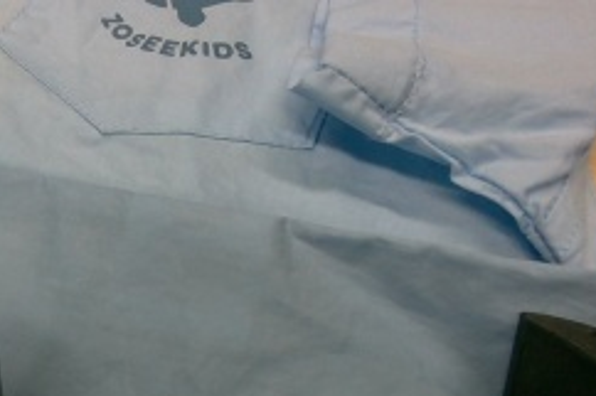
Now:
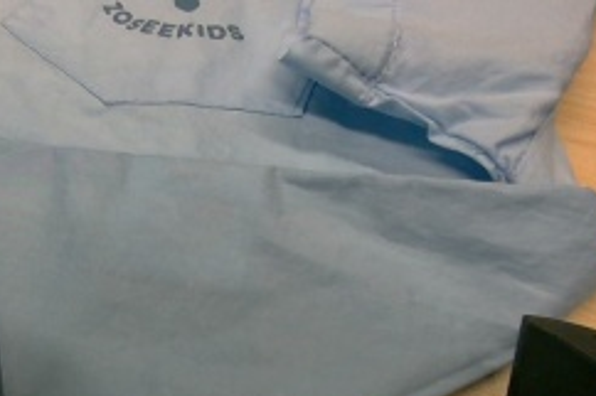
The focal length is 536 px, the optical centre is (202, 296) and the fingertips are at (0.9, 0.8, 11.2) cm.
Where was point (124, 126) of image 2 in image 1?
[122, 158]
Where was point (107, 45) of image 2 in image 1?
[105, 64]
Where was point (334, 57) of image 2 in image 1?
[350, 89]
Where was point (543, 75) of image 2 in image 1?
[578, 110]
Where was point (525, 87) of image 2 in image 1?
[559, 124]
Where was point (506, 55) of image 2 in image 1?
[539, 88]
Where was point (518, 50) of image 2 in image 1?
[552, 82]
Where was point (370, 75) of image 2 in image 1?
[389, 107]
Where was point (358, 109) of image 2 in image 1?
[375, 143]
